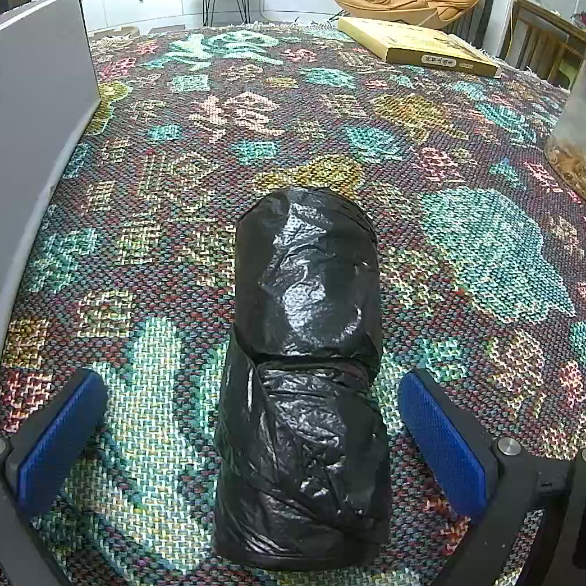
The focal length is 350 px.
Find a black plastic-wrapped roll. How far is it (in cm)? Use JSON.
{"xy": [304, 370], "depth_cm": 7.9}
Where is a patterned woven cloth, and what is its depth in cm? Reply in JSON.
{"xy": [442, 201], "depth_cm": 16.7}
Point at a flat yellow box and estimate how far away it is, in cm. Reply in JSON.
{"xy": [419, 44], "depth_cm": 30.2}
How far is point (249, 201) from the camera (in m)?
0.165
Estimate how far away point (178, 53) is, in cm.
30.2
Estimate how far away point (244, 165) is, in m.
0.182
